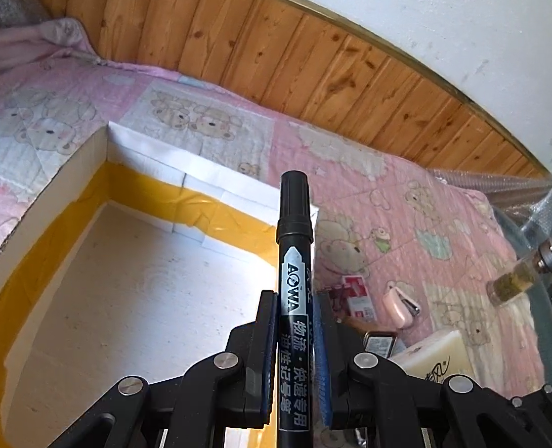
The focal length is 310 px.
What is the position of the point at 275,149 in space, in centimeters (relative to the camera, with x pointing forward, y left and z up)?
(57.1, 0.2, 13.9)

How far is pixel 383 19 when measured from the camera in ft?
1.710

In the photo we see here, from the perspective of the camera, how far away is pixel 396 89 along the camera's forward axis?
0.617 m

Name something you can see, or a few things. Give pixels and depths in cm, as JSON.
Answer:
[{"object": "gold trim strip", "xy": [339, 18], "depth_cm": 51.9}, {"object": "black plastic marker pen", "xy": [294, 268], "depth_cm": 12.2}]

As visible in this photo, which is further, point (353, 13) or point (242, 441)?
point (353, 13)

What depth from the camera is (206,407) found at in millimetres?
63

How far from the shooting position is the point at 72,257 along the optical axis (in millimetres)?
286

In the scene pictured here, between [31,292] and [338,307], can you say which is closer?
[31,292]

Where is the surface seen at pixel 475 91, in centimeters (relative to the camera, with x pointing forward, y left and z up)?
(61.3, -49.8, 33.4)

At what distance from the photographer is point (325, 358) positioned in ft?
0.278

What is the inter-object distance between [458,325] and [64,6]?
84.0 cm

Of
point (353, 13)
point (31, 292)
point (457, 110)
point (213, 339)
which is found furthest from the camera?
point (457, 110)

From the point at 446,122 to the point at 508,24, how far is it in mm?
317

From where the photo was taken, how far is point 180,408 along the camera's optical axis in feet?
0.203

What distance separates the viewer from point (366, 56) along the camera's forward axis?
566mm

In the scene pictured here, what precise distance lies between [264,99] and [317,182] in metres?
0.256

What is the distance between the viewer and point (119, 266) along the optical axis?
0.307 m

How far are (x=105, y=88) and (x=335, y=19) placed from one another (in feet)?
1.500
